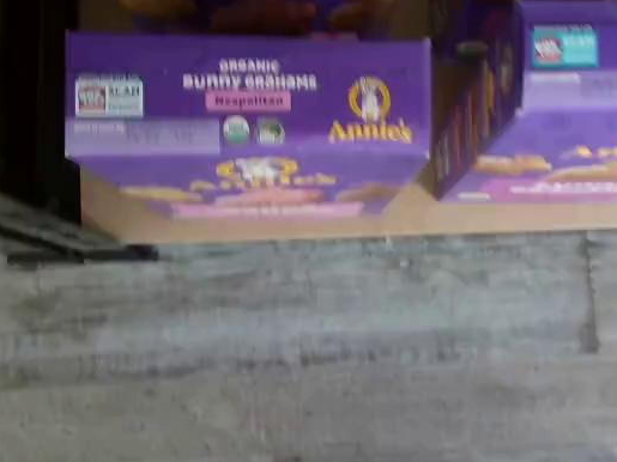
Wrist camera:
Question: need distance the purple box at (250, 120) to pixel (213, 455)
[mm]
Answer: approximately 322 mm

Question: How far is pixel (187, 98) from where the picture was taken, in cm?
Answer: approximately 27.3 cm

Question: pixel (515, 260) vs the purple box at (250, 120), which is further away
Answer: pixel (515, 260)

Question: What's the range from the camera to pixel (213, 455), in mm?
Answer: approximately 518 mm

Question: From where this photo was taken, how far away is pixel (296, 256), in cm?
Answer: approximately 54.0 cm

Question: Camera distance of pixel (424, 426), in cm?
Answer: approximately 51.7 cm

